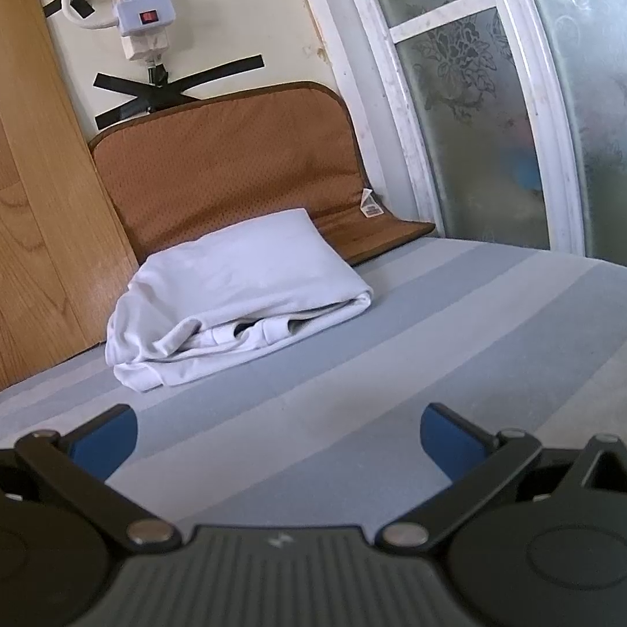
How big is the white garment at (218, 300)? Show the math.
Actual size ≈ 19.1 cm
Edge pixels: (106, 342), (339, 257)
Size in the image = √((339 − 106)² + (342 − 257)²) = 248 px
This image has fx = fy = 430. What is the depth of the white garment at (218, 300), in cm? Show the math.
Distance = focal length × actual size ÷ size in the image = 430 × 19.1 ÷ 248 = 33.1 cm
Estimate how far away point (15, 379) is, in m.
0.418
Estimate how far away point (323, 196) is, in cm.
49.4
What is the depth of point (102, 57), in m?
0.385
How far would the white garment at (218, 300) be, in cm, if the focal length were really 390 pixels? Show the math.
Distance = focal length × actual size ÷ size in the image = 390 × 19.1 ÷ 248 = 30.0 cm
